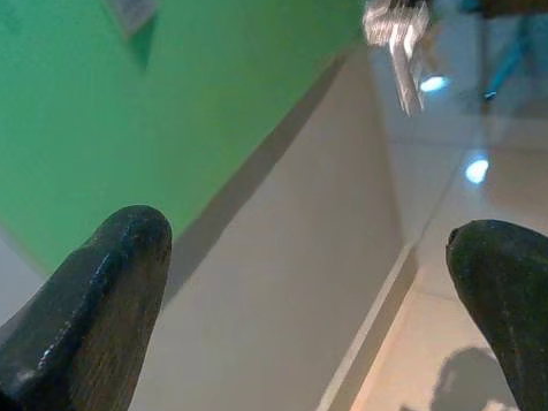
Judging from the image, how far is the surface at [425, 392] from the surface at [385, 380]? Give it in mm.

75 mm

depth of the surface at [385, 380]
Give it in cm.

90 cm

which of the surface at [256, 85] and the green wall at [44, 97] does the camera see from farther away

the surface at [256, 85]

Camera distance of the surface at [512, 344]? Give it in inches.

3 in

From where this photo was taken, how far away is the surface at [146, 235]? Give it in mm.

88 mm

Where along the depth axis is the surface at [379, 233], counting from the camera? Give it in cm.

87 cm

